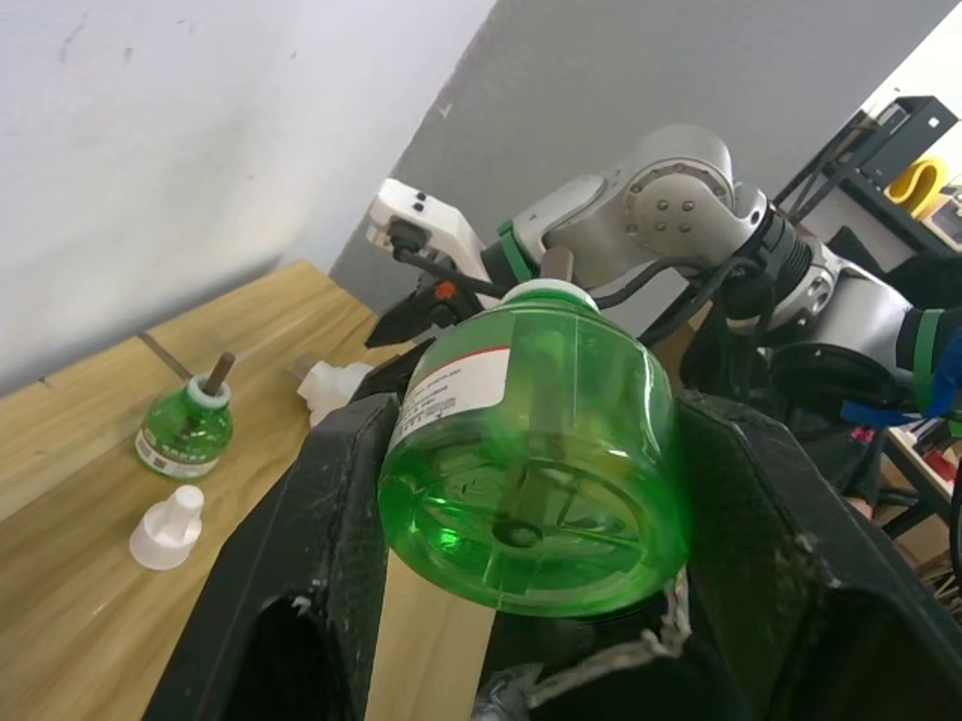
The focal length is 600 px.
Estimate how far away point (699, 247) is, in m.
0.301
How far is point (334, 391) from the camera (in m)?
0.386
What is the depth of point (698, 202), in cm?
28.3
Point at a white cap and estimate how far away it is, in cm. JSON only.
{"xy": [166, 536], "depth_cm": 26.1}
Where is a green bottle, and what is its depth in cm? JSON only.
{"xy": [532, 496], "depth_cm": 8.0}
